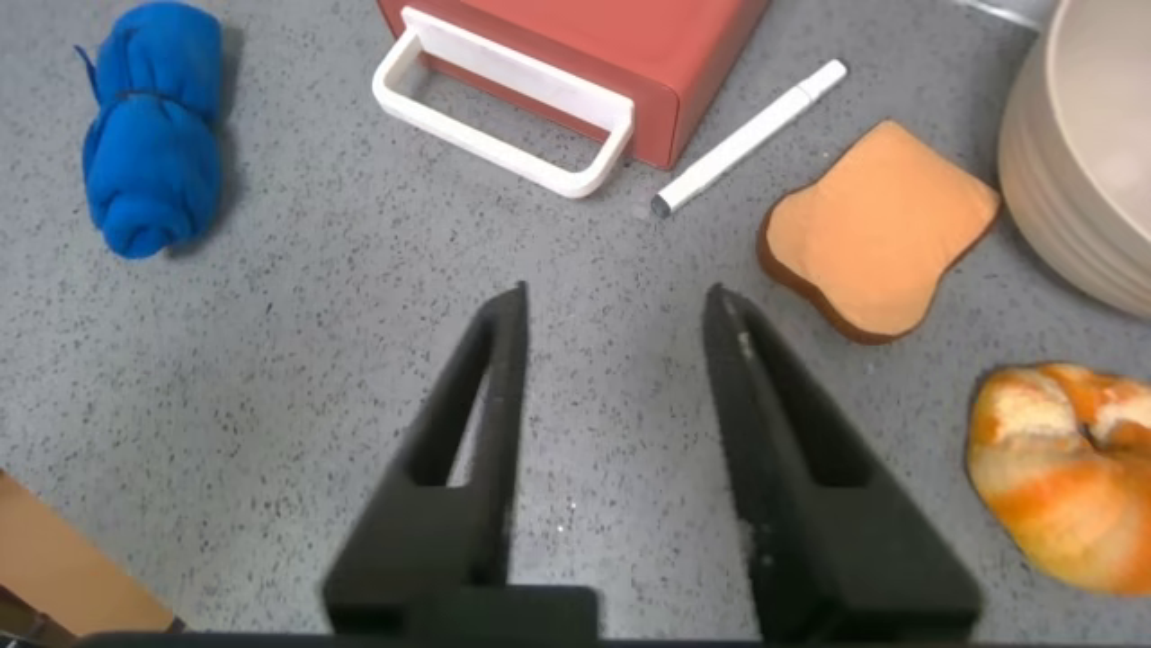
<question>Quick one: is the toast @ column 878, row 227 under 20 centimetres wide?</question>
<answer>yep</answer>
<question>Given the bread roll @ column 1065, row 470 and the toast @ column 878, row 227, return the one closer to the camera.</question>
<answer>bread roll</answer>
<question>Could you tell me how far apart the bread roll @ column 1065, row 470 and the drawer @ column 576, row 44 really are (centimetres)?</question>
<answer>29.9</answer>
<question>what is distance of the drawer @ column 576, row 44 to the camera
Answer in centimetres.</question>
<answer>28.9</answer>
